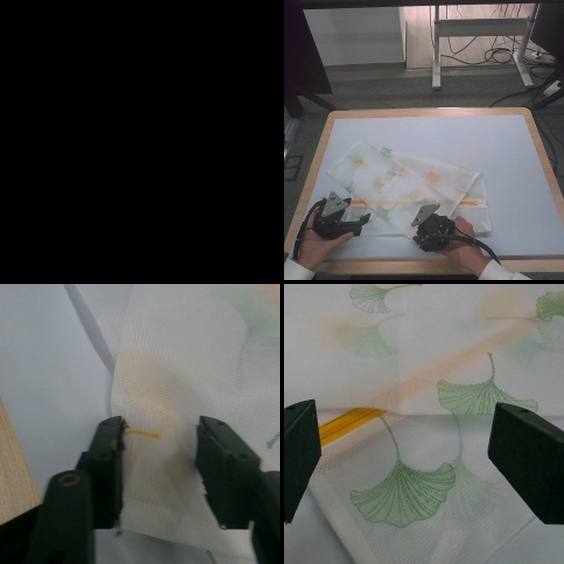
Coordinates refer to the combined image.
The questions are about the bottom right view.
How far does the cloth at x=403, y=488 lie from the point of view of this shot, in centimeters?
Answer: Roughly 13.0 centimeters.
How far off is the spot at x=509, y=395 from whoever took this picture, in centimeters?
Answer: Roughly 17.0 centimeters.
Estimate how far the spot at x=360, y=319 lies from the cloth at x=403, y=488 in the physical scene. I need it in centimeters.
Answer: Roughly 13.9 centimeters.
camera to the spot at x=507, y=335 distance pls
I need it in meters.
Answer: Roughly 0.198 meters.
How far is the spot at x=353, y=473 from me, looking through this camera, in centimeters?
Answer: Roughly 13.0 centimeters.
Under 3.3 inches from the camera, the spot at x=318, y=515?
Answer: No.
